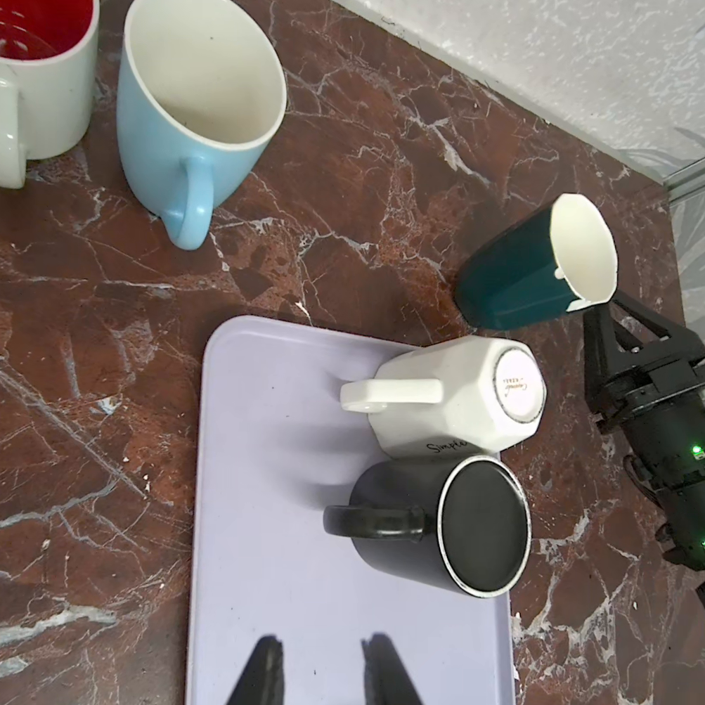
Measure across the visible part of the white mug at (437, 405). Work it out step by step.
Physical size ~ 12.3 cm
Opposite edges: (371, 424), (542, 377)
Size in the image = sqrt((542 - 371)**2 + (424 - 377)**2) = 177 px
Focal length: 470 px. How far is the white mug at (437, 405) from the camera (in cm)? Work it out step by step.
Distance from the camera = focal length * physical size / size in the image = 470 * 12.3 / 177 = 32.7 cm
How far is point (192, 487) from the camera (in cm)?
30.5
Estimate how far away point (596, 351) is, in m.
0.413
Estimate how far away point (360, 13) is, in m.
0.468
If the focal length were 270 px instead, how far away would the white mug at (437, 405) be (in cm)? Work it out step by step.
Distance from the camera = focal length * physical size / size in the image = 270 * 12.3 / 177 = 18.8 cm
